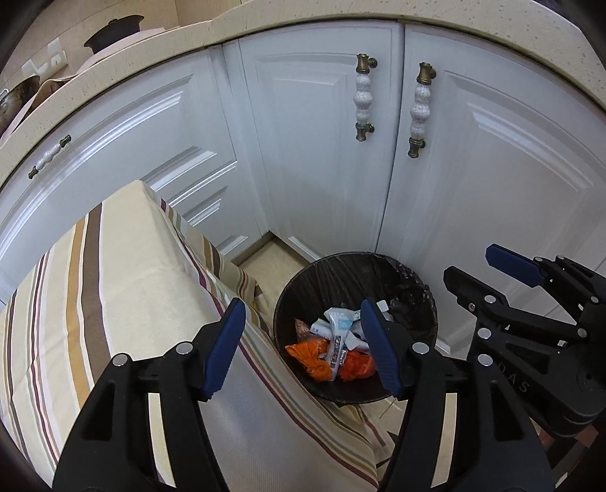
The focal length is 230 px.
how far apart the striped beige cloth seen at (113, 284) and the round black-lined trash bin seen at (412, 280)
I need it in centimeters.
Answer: 42.4 centimeters
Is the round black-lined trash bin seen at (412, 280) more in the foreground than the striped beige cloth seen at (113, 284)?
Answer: No
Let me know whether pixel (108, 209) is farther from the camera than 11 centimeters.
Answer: Yes
